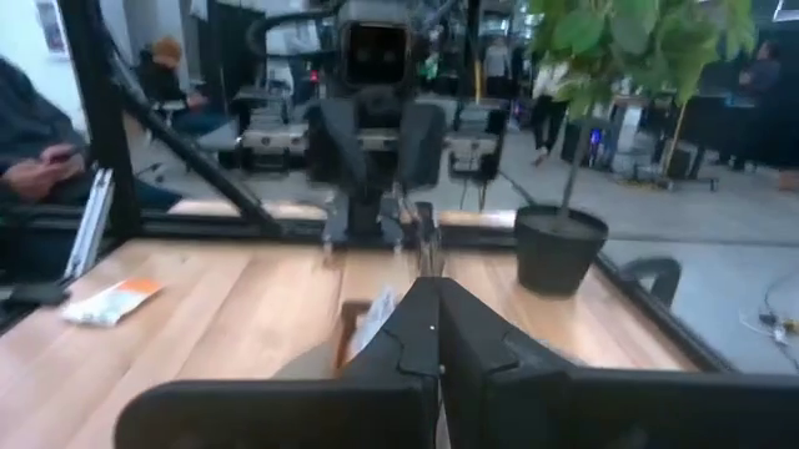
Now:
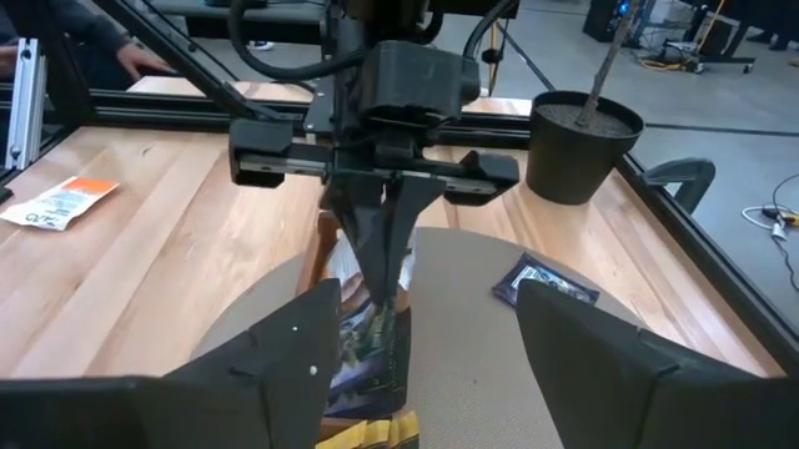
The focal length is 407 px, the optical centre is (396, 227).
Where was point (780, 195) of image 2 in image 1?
[773, 301]
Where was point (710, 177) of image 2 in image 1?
[678, 273]
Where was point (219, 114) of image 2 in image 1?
[248, 229]
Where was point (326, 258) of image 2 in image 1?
[347, 344]
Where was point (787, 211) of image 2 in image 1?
[783, 317]
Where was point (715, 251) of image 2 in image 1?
[689, 334]
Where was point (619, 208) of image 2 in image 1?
[604, 303]
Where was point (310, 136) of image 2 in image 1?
[327, 245]
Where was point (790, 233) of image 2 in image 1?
[792, 339]
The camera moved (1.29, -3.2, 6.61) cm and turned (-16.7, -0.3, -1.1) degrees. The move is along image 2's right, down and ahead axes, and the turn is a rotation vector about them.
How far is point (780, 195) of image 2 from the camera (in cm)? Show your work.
In image 1: (773, 301)
Lens distortion: small
Without the rotation = (773, 301) rotated by (16.7, 0.3, 1.1) degrees = (772, 189)
Parallax in x = 772 − 780 = -8 px, too small to triangulate
Depth ≈ 212.9 cm
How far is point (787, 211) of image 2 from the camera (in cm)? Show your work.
In image 1: (783, 317)
Lens distortion: small
Without the rotation = (783, 317) rotated by (16.7, 0.3, 1.1) degrees = (777, 204)
Parallax in x = 777 − 787 = -10 px
Pixels from centre = 777 − 396 = 381 px
Depth = (focal length × move right − pixels from centre × move ahead) ÷ parallax = (407 × 1.29 − 381 × 6.61) ÷ (-10) = (525.03 − 2518.41) ÷ (-10) = -1993.38 ÷ (-10) = 199.3 cm
